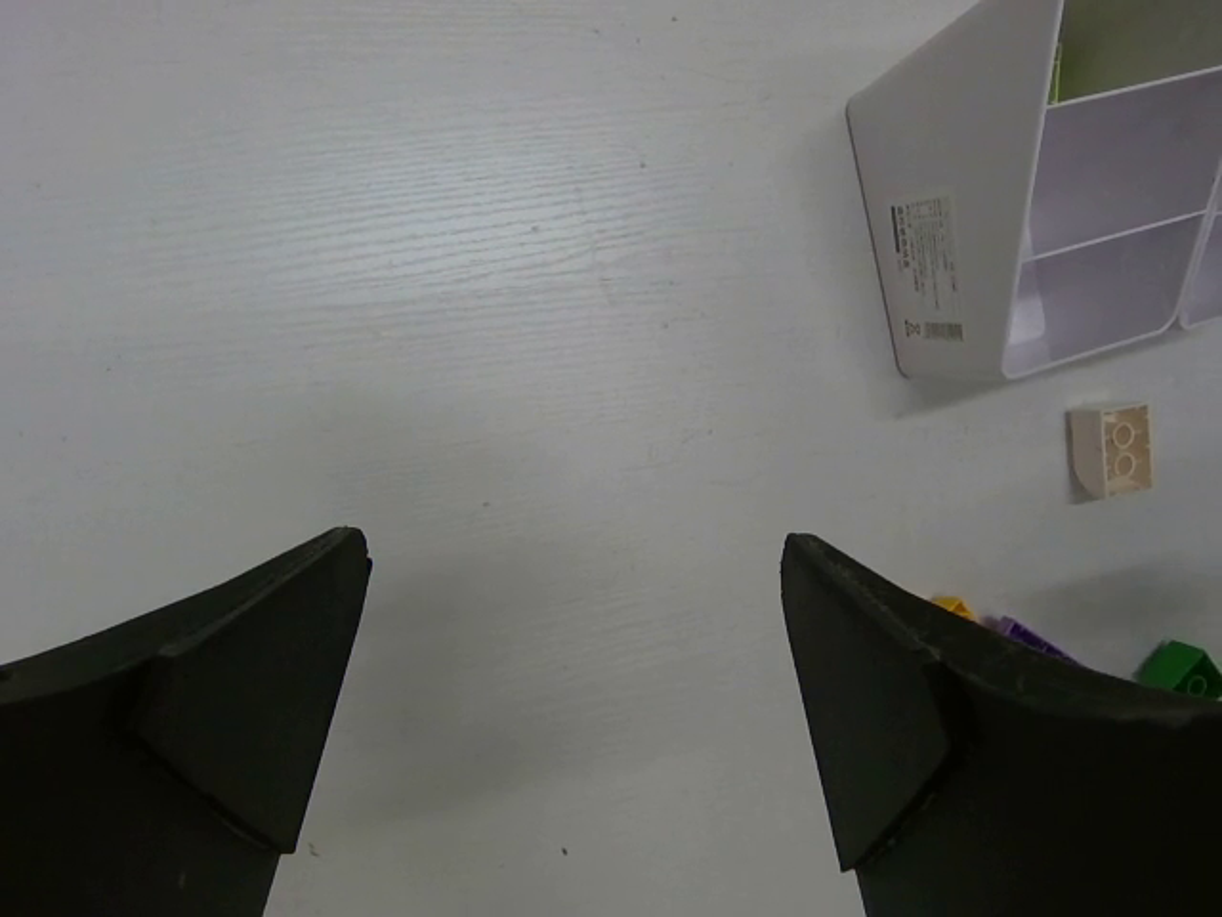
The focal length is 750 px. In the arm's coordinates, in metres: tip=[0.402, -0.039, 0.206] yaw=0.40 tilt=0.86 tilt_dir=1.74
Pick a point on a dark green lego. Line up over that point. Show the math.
Dark green lego: pixel (1177, 667)
Going straight down, the gripper lands at: (477, 481)
Gap right in the image ≈ 0.389 m
Gap up in the image ≈ -0.110 m
Image right, in the arm's axes = (cos(yaw), sin(yaw)) = (cos(0.40), sin(0.40)) = (0.921, 0.389)
Image up, in the arm's axes = (-sin(yaw), cos(yaw)) = (-0.389, 0.921)
Move = gap right × image right + gap up × image up = 0.389 × (0.921, 0.389) + (-0.110) × (-0.389, 0.921) = (0.401, 0.050) m
Goal = tip + move = (0.402, -0.039) + (0.401, 0.050) = (0.803, 0.011) m
Distance to move = √(0.401² + 0.050²) = 0.404 m
Already lined up (within 0.02 m)? 0.404 ≥ 0.02, so no
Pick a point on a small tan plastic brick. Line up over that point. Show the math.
Small tan plastic brick: pixel (1114, 447)
Going straight down, the gripper lands at: (477, 481)
Gap right in the image ≈ 0.332 m
Gap up in the image ≈ 0.015 m
Image right, in the arm's axes = (cos(yaw), sin(yaw)) = (cos(0.40), sin(0.40)) = (0.921, 0.389)
Image up, in the arm's axes = (-sin(yaw), cos(yaw)) = (-0.389, 0.921)
Move = gap right × image right + gap up × image up = 0.332 × (0.921, 0.389) + 0.015 × (-0.389, 0.921) = (0.300, 0.143) m
Goal = tip + move = (0.402, -0.039) + (0.300, 0.143) = (0.702, 0.104) m
Distance to move = √(0.300² + 0.143²) = 0.332 m
Already lined up (within 0.02 m)? 0.332 ≥ 0.02, so no
